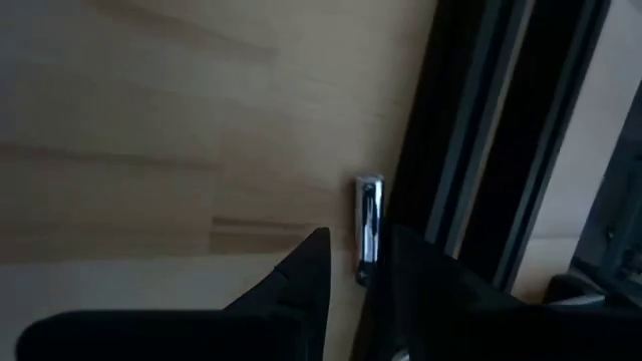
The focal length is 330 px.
Question: Which one is closer to the lens, the battery located at (368, 231) or the spot at (303, 39), in this image? Format: JSON
Answer: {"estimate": "spot at (303, 39)"}

Question: Between the spot at (355, 56) and the spot at (543, 275), which is nearer the lens? Format: JSON
Answer: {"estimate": "spot at (355, 56)"}

Question: Depth reading at the spot at (359, 56) (centimetres)? Format: JSON
Answer: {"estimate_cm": 10.5}

